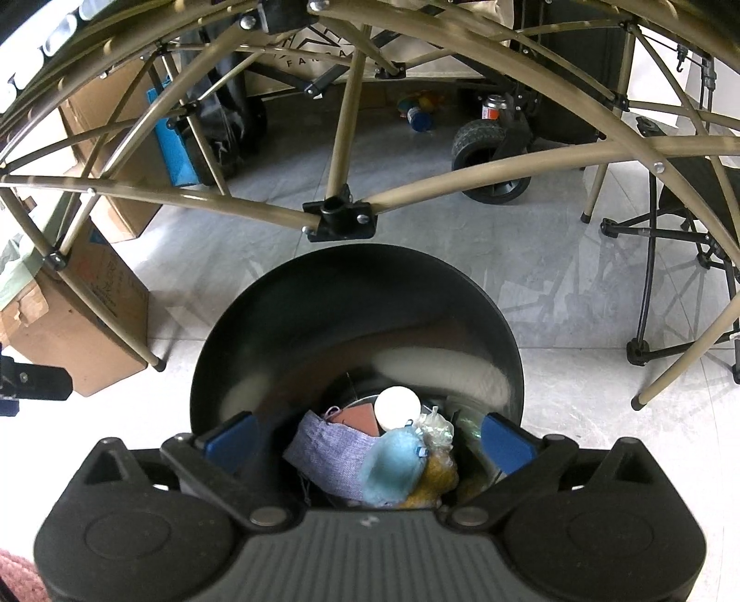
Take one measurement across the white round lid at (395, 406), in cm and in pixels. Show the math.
Real span ≈ 6.0 cm
Edge pixels: (374, 414), (419, 399)
Span in pixels = √((419 − 374)² + (414 − 399)²) = 47 px
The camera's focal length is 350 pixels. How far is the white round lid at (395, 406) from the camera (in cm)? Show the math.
Distance = focal length × real span ÷ span in pixels = 350 × 6.0 ÷ 47 = 44.7 cm
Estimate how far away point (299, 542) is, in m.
0.049
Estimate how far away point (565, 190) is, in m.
0.681
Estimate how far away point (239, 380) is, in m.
0.261
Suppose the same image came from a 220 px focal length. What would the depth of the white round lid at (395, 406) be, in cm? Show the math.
Distance = focal length × real span ÷ span in pixels = 220 × 6.0 ÷ 47 = 28.1 cm
